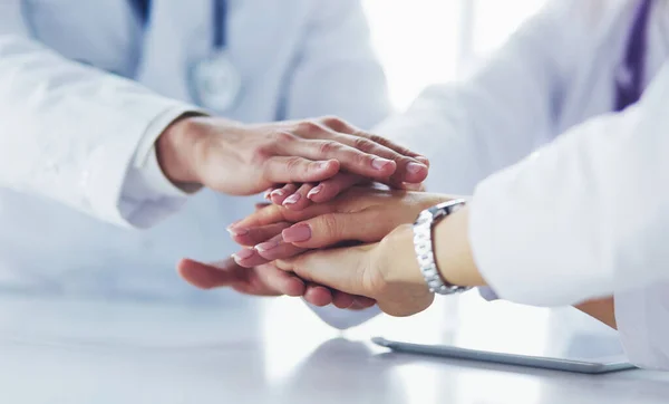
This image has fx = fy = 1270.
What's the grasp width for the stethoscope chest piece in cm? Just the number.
5.2
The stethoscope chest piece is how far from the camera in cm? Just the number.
130.4
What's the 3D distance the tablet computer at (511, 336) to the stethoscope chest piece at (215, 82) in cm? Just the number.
42.9
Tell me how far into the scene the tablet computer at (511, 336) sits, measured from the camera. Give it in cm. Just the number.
106.8
